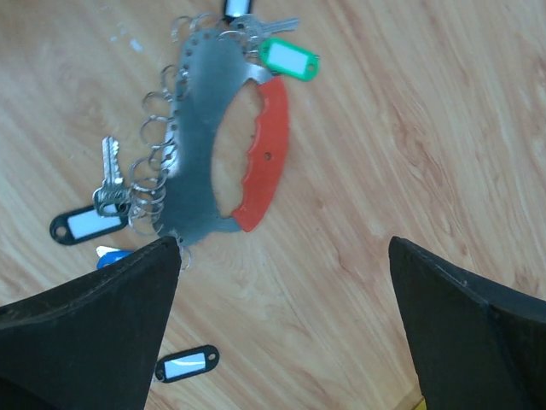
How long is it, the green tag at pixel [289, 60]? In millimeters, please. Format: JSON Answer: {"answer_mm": 49}
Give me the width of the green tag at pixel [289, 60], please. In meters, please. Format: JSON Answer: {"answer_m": 0.022}
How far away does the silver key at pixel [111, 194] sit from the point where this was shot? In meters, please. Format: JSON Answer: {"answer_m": 0.241}
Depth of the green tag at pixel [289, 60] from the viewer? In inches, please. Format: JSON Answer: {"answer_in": 10.7}
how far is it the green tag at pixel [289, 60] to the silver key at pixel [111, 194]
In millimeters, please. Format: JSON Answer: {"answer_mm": 158}
